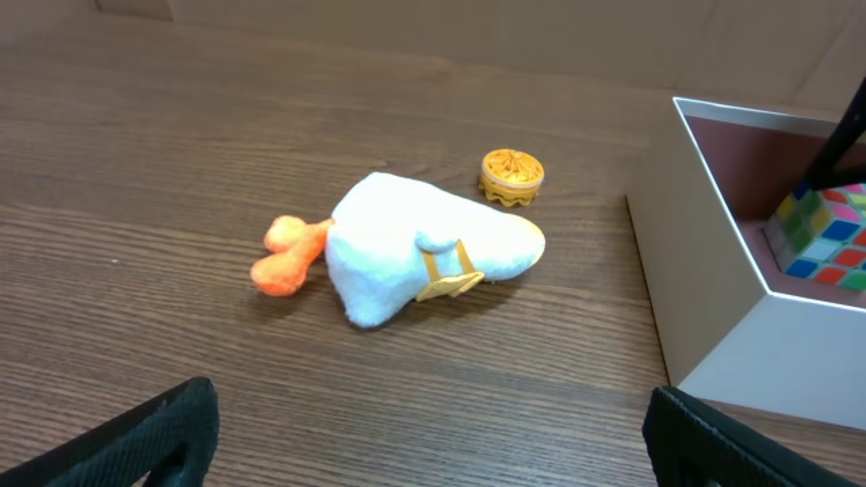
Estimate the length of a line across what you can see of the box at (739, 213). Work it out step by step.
True span ≈ 20.8 cm
Edges: (720, 104), (776, 412)
Apparent span = √((776 − 720)² + (412 − 104)²) = 313 px
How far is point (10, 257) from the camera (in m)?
0.282
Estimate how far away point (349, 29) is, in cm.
55.7
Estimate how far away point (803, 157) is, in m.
0.324
